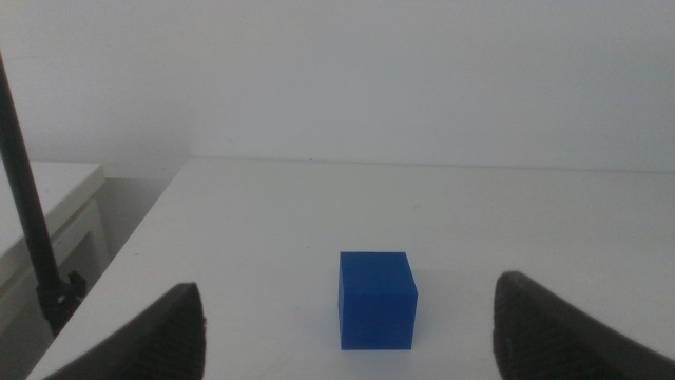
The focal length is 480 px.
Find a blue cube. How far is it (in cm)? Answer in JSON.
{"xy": [378, 299], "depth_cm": 31.9}
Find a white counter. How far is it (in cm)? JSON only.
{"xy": [421, 201], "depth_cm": 56.0}
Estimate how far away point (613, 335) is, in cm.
8.5
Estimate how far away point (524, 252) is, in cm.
46.3
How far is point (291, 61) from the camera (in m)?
0.59
